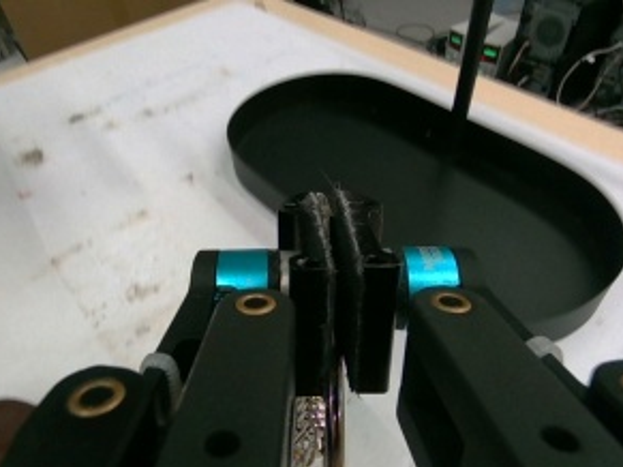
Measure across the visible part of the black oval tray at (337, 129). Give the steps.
Real size ≈ 29.2 cm
Edges: (242, 103), (612, 278)
Size in pixels = √((612 − 242)² + (278 − 103)²) = 409 px
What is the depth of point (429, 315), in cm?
7.2
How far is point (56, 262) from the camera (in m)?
0.323
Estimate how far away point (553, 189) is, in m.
0.311
